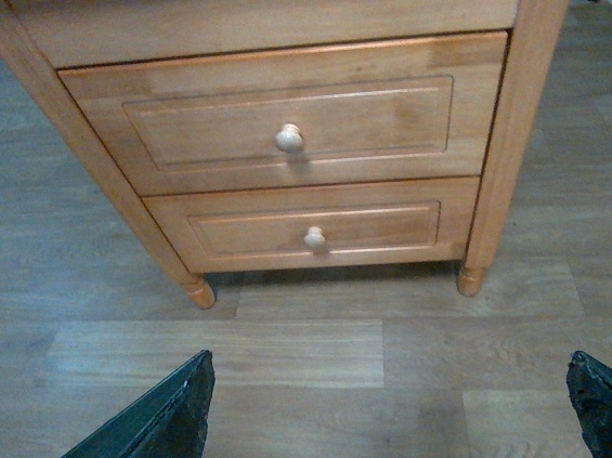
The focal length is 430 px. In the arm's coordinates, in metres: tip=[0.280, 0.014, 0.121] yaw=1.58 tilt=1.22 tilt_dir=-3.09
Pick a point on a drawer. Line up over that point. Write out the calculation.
Drawer: pixel (195, 123)
Going straight down, the gripper lands: below the image
Gap right in the image ≈ -0.163 m
Gap up in the image ≈ 0.306 m
Image right, in the arm's axes = (cos(yaw), sin(yaw)) = (cos(1.58), sin(1.58)) = (-0.009, 1.000)
Image up, in the arm's axes = (-sin(yaw), cos(yaw)) = (-1.000, -0.009)
Move = gap right * image right + gap up * image up = -0.163 * (-0.009, 1.000) + 0.306 * (-1.000, -0.009) = (-0.305, -0.166) m
New position = tip + move = (0.280, 0.014) + (-0.305, -0.166) = (-0.025, -0.152) m
Length of the move = sqrt((-0.305)^2 + (-0.166)^2) = 0.347 m
Lined up before the move (within 0.02 m)? 0.347 >= 0.02, so no
